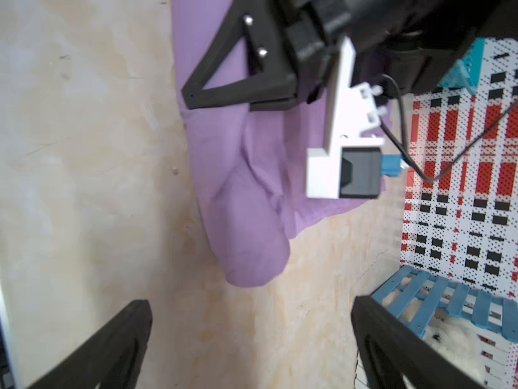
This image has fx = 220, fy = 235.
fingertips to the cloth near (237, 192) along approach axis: 0.084 m
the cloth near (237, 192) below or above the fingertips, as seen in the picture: above
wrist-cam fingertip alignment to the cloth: 0.009 m left, 0.015 m up
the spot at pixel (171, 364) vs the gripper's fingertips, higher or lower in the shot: lower
